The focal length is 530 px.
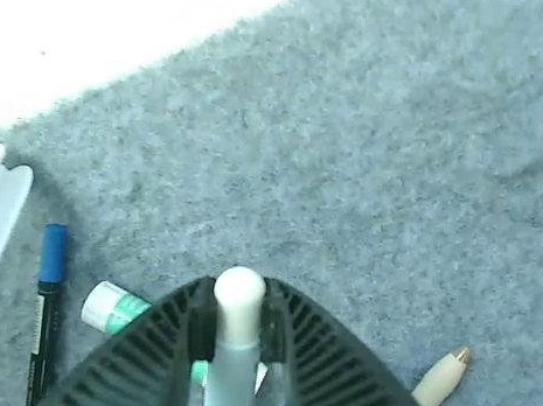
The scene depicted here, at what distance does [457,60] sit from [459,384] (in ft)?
0.419

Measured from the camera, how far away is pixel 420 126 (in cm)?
20.5

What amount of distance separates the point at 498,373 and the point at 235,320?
0.137m

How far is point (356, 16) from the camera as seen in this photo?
0.205 metres

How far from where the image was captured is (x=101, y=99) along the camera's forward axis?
0.762ft

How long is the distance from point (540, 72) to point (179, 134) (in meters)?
0.143

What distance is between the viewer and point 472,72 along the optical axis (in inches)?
7.82

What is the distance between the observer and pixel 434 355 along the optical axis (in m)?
0.214

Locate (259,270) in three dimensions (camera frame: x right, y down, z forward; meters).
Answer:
(-0.005, 0.029, 0.225)

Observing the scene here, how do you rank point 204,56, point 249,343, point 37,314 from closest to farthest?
point 249,343
point 204,56
point 37,314

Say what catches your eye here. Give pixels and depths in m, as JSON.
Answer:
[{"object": "pale green pen", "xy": [235, 300], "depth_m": 0.120}, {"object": "blue pen", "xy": [46, 305], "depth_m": 0.239}, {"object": "tube", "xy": [112, 307], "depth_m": 0.226}]

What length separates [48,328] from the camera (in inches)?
9.50

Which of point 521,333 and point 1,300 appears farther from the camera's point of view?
point 1,300

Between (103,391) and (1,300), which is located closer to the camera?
(103,391)

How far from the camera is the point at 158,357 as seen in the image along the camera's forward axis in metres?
0.099

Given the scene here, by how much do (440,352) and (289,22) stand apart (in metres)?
0.146

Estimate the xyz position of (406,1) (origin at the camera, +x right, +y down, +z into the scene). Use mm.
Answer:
(52, -77, 201)

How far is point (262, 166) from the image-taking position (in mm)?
220
